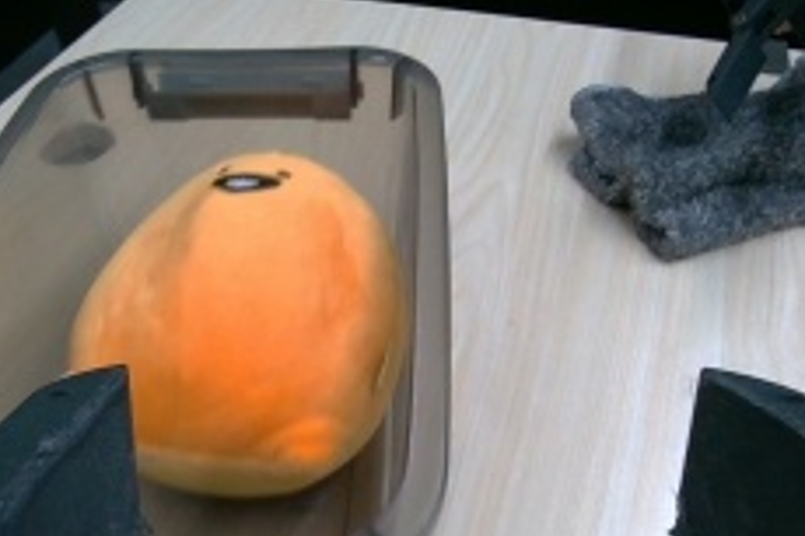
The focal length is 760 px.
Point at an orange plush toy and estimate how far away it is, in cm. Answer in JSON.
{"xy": [246, 313], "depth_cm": 25.4}
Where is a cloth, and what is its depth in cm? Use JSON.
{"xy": [715, 176], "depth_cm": 40.3}
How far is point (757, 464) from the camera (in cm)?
8.6
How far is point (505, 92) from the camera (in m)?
0.52
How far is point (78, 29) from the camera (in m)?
1.63
